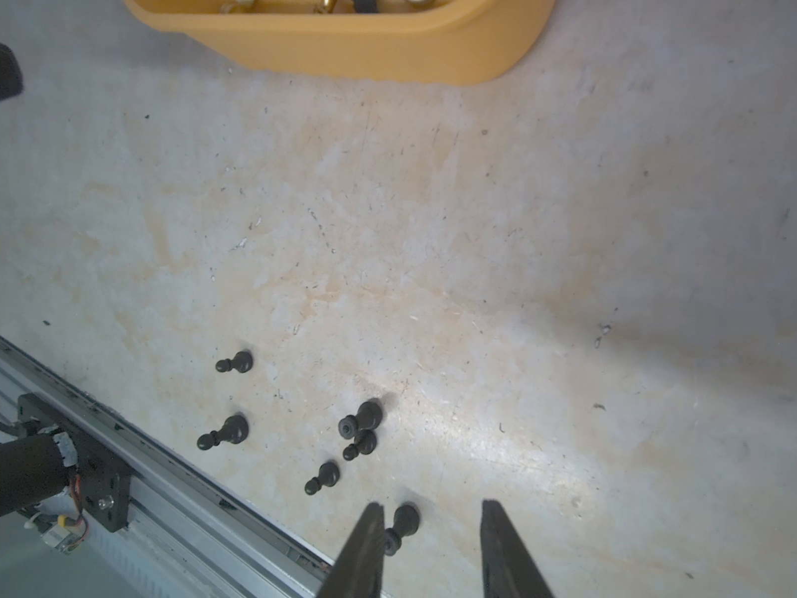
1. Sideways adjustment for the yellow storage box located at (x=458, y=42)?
right 0.8 cm
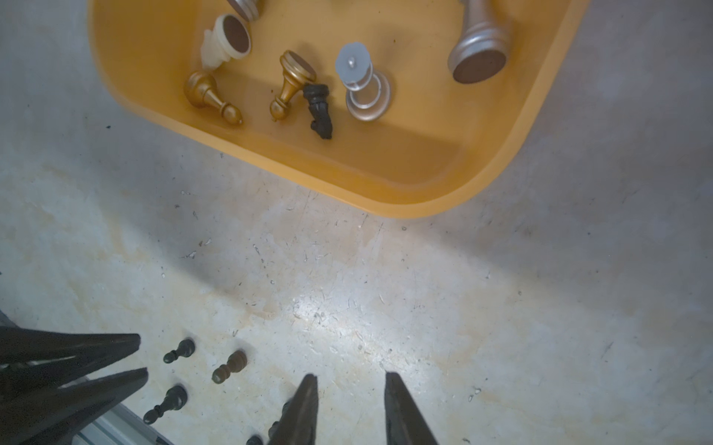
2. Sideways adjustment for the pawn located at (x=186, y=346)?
left 15.5 cm
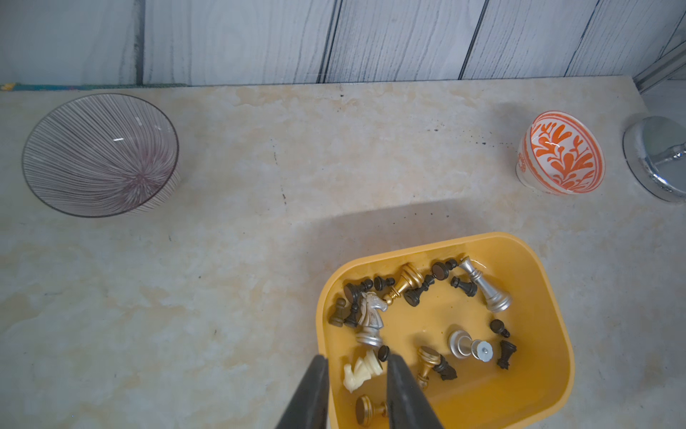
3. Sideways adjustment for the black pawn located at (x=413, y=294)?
right 7.2 cm
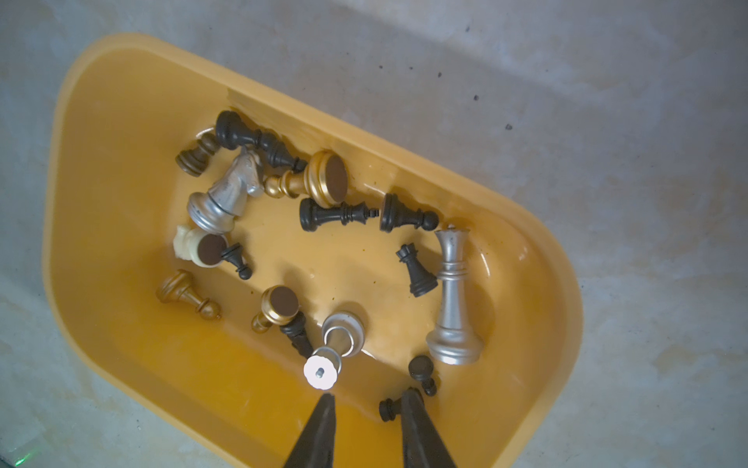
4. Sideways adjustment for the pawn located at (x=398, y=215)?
right 1.5 cm
